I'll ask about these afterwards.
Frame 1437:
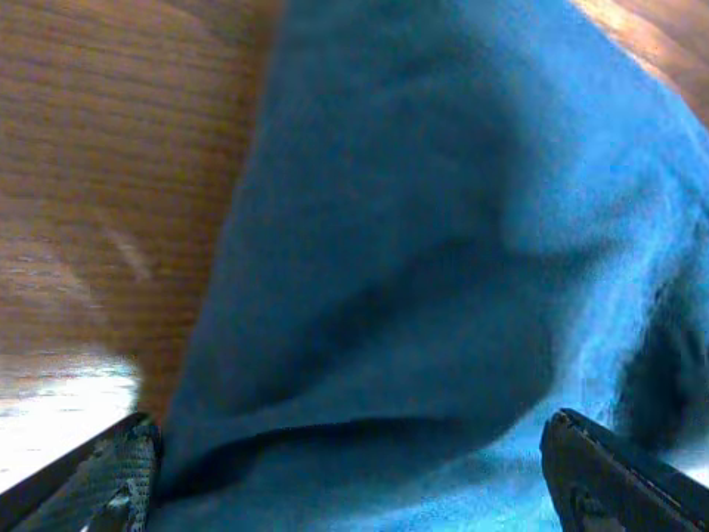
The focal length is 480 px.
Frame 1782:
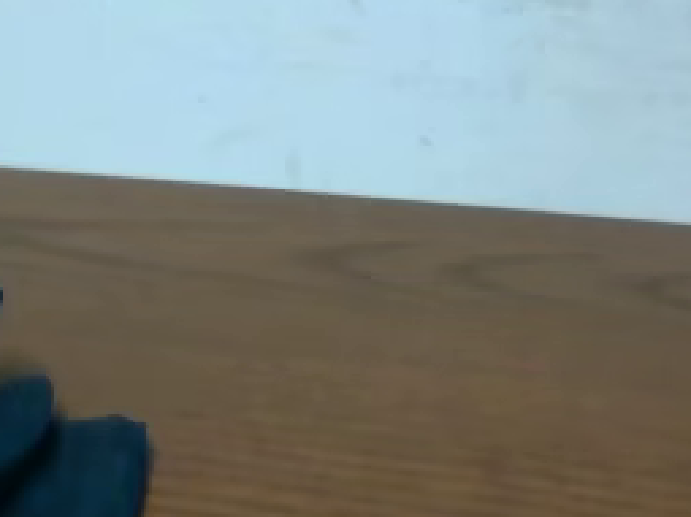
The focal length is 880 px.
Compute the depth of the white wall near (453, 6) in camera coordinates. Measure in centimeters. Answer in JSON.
{"estimate_cm": 56.6}
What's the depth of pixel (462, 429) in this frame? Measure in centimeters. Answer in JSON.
{"estimate_cm": 39.6}
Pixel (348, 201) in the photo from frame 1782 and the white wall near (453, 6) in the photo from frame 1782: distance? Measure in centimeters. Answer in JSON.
{"estimate_cm": 14.5}
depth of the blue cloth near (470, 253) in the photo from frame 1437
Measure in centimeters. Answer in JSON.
{"estimate_cm": 13.8}
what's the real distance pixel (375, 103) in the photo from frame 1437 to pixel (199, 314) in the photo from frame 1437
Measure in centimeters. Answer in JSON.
{"estimate_cm": 6.9}
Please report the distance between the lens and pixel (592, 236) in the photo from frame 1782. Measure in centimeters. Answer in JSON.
{"estimate_cm": 58.9}
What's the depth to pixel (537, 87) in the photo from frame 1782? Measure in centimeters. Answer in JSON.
{"estimate_cm": 58.4}
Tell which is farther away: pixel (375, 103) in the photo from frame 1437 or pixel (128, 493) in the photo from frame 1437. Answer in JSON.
{"estimate": "pixel (375, 103) in the photo from frame 1437"}
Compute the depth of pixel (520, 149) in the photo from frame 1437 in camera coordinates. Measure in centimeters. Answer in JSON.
{"estimate_cm": 13.6}
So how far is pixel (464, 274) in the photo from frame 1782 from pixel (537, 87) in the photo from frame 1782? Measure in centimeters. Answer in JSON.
{"estimate_cm": 14.3}
